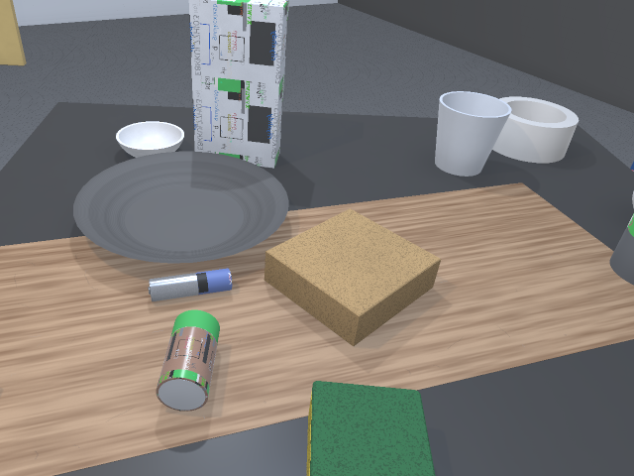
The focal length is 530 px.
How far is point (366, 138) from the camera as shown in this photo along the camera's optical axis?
715 millimetres

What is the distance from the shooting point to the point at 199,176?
572 mm

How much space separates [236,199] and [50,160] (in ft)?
0.761

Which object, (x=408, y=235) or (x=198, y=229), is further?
(x=408, y=235)

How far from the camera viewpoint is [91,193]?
1.649 ft

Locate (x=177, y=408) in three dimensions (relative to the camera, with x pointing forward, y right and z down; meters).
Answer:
(0.337, -0.090, 0.110)

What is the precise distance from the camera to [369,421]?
1.013 ft

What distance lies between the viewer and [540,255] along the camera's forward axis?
1.728 feet

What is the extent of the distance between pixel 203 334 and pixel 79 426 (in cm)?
9.4

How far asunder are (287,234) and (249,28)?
0.214 meters

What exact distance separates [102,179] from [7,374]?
0.233m

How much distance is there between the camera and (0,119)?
2.057 m

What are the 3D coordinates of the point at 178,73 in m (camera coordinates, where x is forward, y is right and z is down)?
(2.665, -0.706, -0.836)

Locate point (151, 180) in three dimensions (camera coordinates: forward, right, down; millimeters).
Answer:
(554, -177, -61)

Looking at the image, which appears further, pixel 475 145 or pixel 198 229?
pixel 475 145

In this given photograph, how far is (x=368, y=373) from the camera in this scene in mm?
383

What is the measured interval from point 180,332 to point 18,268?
0.185 meters

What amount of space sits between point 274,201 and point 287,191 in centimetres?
5.9

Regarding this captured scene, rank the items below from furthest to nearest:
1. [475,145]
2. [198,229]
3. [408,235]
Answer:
[475,145]
[408,235]
[198,229]

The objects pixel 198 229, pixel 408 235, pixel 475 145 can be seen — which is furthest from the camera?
pixel 475 145

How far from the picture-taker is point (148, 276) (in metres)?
0.443

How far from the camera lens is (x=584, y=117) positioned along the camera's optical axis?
2622 millimetres
